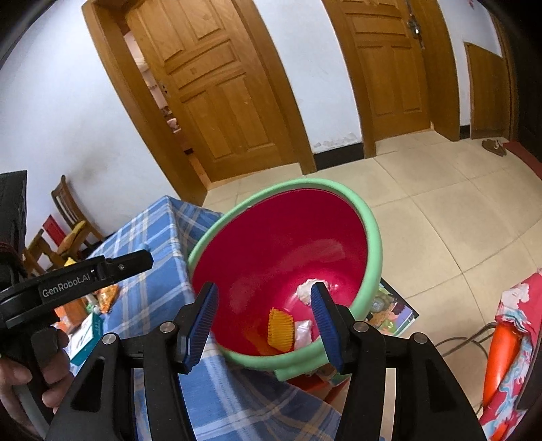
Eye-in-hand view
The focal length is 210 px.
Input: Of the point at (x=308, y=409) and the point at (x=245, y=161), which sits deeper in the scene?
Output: point at (x=245, y=161)
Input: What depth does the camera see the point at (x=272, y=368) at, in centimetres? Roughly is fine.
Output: 16
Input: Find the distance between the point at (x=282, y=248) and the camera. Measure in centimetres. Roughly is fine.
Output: 38
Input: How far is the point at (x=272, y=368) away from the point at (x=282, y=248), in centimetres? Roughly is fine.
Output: 24
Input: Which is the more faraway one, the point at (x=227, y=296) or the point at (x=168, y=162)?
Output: point at (x=168, y=162)
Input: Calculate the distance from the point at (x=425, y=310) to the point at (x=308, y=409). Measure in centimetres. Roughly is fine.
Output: 62
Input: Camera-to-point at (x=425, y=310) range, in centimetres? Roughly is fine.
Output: 52
